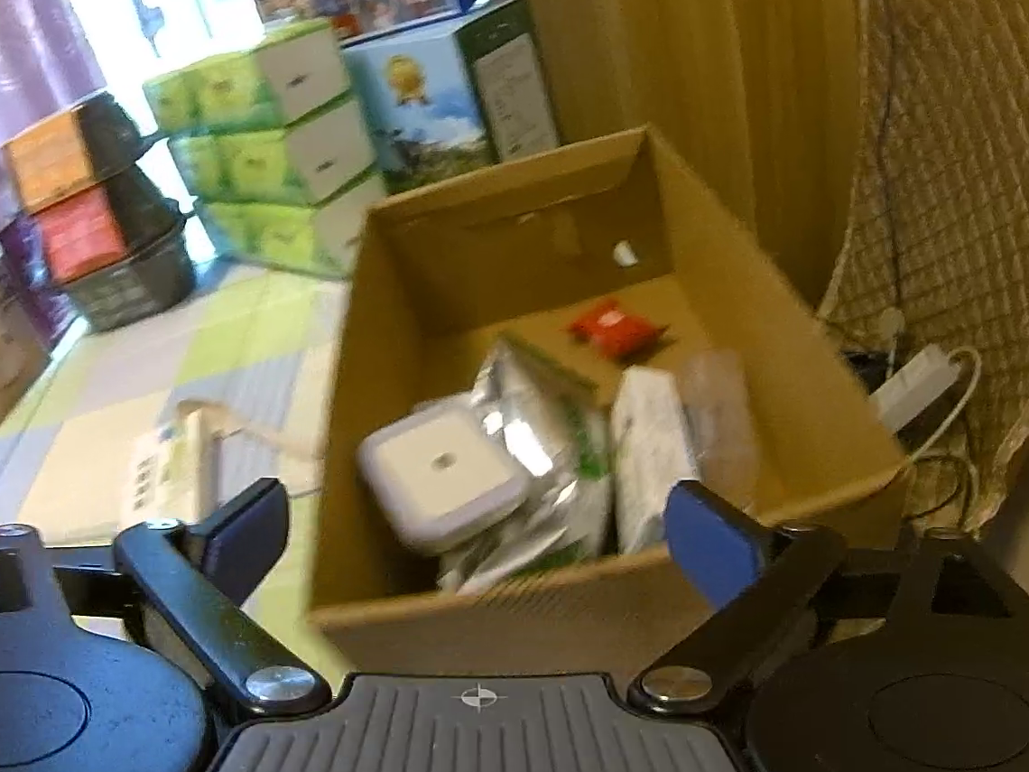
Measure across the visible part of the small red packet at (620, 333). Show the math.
Real size ≈ 5.3 cm
Opposite edges: (584, 313), (649, 349)
Size in pixels = √((649 − 584)² + (349 − 313)²) = 74 px
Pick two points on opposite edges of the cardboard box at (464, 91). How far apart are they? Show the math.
Real size ≈ 18.3 cm
Opposite edges: (368, 119), (542, 70)
Size in pixels = √((542 − 368)² + (119 − 70)²) = 181 px
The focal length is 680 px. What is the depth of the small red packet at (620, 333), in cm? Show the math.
Depth = focal length × real size ÷ size in pixels = 680 × 5.3 ÷ 74 = 48.7 cm
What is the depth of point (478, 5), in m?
0.61
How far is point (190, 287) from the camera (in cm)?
75.4
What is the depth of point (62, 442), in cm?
58.1
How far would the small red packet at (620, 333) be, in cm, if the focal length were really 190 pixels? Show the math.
Depth = focal length × real size ÷ size in pixels = 190 × 5.3 ÷ 74 = 13.6 cm
